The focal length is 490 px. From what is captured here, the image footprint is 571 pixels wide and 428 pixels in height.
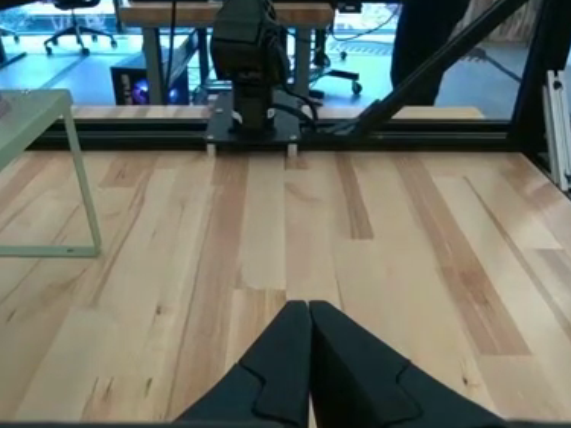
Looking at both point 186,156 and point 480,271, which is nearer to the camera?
point 480,271

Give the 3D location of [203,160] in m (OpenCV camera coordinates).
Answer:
(-0.110, -0.071, 0.660)

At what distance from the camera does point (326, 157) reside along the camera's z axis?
67.4 cm

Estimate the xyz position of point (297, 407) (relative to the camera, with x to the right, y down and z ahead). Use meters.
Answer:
(0.002, 0.024, 0.061)

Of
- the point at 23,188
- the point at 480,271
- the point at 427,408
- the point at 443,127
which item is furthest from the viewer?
the point at 443,127

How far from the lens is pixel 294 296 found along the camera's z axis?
419 mm

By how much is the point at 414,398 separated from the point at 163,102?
2.021m

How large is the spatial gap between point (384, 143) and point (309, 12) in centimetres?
136.8

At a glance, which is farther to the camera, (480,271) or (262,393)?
(480,271)

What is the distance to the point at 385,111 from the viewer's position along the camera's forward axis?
669 mm

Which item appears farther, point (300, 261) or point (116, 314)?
point (300, 261)

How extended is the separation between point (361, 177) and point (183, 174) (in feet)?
0.732

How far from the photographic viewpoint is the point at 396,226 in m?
0.523

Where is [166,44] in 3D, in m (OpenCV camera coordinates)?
(-0.491, -0.695, 2.048)

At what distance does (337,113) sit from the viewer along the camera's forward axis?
795mm

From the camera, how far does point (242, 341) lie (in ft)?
1.222

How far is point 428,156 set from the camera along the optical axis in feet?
2.240

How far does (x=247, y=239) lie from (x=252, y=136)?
8.70 inches

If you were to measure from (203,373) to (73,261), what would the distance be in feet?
0.643

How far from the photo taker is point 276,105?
0.686 m

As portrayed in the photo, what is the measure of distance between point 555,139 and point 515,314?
0.314 m

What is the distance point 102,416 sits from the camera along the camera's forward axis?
0.310 meters

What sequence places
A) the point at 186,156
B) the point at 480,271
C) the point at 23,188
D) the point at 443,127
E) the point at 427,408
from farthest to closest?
1. the point at 443,127
2. the point at 186,156
3. the point at 23,188
4. the point at 480,271
5. the point at 427,408
